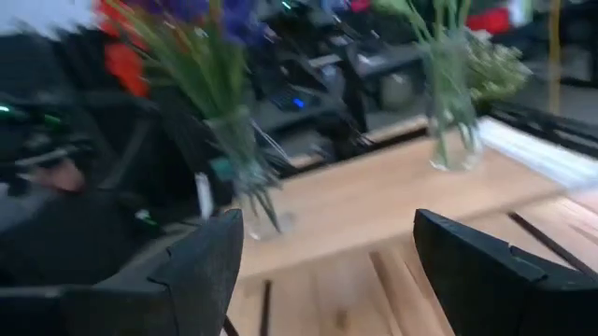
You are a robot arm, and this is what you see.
What depth would a depth sensor at the camera report for the vase at [453, 131] in inches? Format: JSON
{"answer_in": 13.4}
Say whether the vase at [453, 131] is left of the gripper. Format: JSON
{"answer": false}
